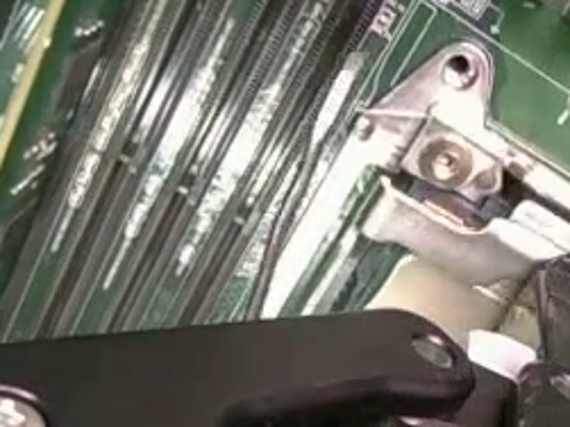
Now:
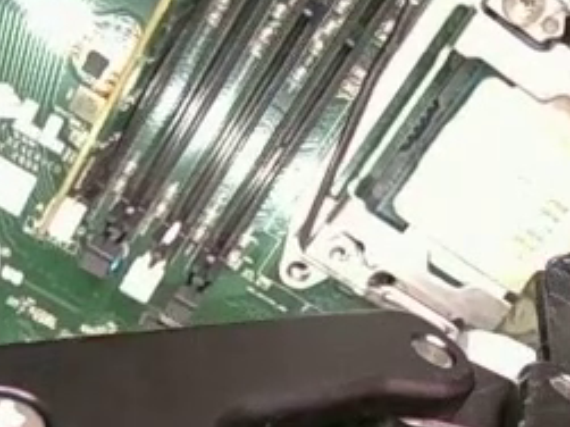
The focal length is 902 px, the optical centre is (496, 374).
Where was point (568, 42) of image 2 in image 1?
[507, 207]
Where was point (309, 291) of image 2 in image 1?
out of view
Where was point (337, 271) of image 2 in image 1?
out of view
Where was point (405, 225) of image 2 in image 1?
hidden
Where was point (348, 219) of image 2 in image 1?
hidden
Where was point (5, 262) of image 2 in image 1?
out of view
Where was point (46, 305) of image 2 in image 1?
out of view
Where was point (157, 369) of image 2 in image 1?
on the gripper
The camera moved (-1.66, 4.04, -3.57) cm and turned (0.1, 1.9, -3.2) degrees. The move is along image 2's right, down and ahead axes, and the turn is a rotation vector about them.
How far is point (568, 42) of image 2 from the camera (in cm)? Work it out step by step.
Match in image 1: (507, 207)
Lens distortion: small
With the camera's turn undone = (507, 207) rotated by (-0.1, -1.9, 3.2) degrees = (486, 209)
Parallax in y = 209 − 42 = 167 px
Pixels from centre = 209 − 374 = -165 px
Depth = (focal length × move down − pixels from centre × move ahead) ÷ parallax = (902 × 4.04 − (-165) × (-3.57)) ÷ 167 = (3644.08 − 589.05) ÷ 167 = 3055.03 ÷ 167 = 18.3 cm
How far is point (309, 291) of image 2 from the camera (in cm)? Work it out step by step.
Match in image 1: out of view, so can't triangulate
Depth ≈ 22.2 cm
